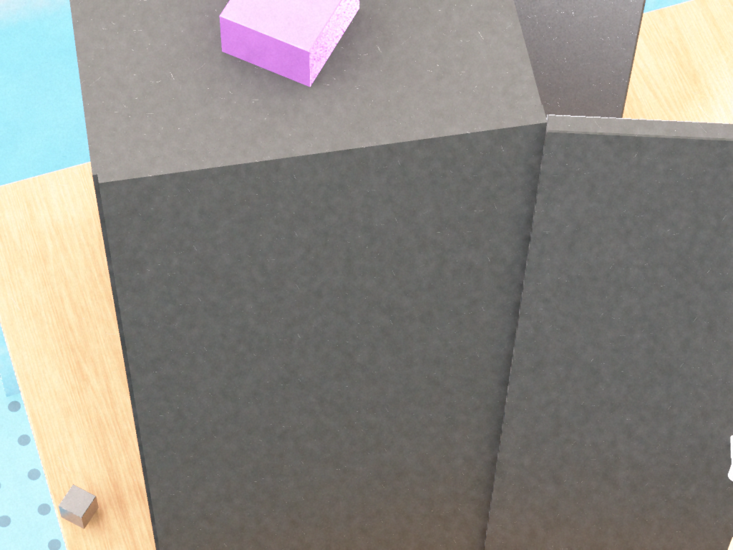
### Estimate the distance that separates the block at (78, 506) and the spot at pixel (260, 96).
0.71 m

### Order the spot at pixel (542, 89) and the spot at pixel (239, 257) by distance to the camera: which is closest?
the spot at pixel (239, 257)

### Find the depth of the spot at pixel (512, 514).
1.89 m

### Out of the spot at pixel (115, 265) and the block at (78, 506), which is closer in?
the spot at pixel (115, 265)

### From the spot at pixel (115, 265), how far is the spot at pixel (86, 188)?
0.78 m

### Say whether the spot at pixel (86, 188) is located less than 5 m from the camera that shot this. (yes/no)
yes

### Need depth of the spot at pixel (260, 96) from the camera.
1.40 m

